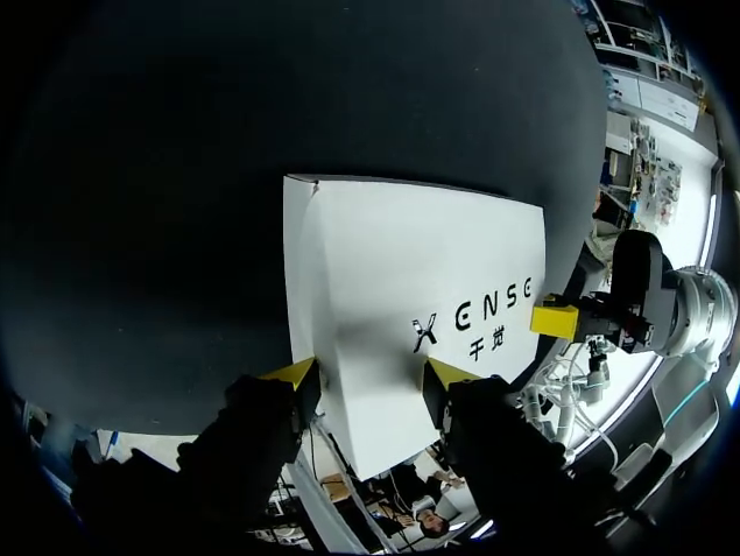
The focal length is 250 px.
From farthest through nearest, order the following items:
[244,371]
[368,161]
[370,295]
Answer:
1. [244,371]
2. [368,161]
3. [370,295]

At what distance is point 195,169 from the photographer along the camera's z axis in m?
0.08

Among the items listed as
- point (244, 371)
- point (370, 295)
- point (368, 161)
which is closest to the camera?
point (370, 295)

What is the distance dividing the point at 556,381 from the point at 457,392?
213.0cm

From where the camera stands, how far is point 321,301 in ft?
0.30

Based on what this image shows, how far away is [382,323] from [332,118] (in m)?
0.10

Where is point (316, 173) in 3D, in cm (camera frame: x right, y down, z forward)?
(-2.7, -5.3, 11.4)

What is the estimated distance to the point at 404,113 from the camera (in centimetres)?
11.7

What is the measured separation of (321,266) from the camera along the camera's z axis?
8.5 cm

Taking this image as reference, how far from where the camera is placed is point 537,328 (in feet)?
0.55

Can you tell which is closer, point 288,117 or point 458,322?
point 288,117

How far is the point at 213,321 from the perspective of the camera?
0.12m

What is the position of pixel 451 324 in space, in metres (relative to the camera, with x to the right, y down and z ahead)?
(0.041, 0.024, 0.119)

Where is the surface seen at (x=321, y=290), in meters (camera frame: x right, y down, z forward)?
(-0.018, 0.005, 0.091)

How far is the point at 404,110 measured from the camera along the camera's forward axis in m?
0.12

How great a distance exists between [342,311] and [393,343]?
28 millimetres

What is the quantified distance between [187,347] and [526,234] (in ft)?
0.80

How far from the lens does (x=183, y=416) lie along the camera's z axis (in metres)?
0.14

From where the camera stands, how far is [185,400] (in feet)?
0.44

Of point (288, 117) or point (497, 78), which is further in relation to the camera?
point (497, 78)

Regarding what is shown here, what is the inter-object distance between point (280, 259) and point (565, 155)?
366 millimetres

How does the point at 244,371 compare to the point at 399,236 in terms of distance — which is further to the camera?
the point at 244,371

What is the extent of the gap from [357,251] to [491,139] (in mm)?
157
